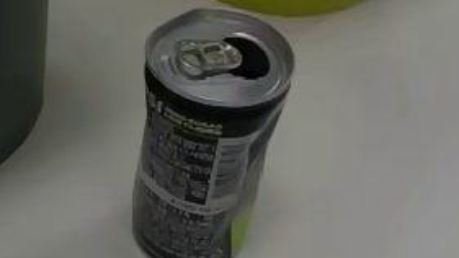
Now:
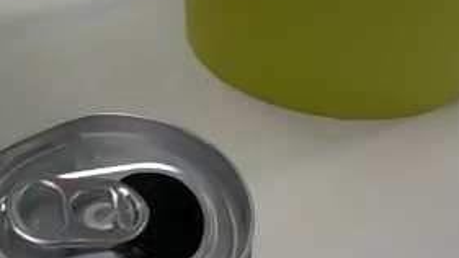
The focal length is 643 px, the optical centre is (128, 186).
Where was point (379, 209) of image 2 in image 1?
[326, 76]
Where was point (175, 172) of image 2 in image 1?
[247, 35]
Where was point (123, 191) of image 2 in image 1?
[227, 46]
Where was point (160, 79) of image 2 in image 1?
out of view
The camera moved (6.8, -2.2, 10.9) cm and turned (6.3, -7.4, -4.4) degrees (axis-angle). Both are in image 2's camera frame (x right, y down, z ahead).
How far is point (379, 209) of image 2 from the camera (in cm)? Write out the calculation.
In image 1: (326, 76)
Lens distortion: small
Corrected for the turn = (326, 76) rotated by (-6.3, 7.4, 4.4) degrees = (424, 163)
Parallax in y = 163 - 209 = -46 px
Pixels from centre = 163 - 186 = -23 px
Depth = (focal length * move down - pixels from centre * move ahead) / parallax = (643 * (-2.2) - (-23) * 10.9) / (-46) = (-1414.6 - (-250.7)) / (-46) = -1163.9 / (-46) = 25.3 cm
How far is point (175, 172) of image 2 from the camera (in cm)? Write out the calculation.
In image 1: (247, 35)
Lens distortion: small
Corrected for the turn = (247, 35) rotated by (-6.3, 7.4, 4.4) degrees = (341, 117)
Parallax in x = 341 - 175 = 166 px
Pixels from centre = 341 - 128 = 213 px
Depth = (focal length * move right - pixels from centre * move ahead) / parallax = (643 * 6.8 - 213 * 10.9) / 166 = (4372.4 - 2321.7) / 166 = 2050.7 / 166 = 12.4 cm
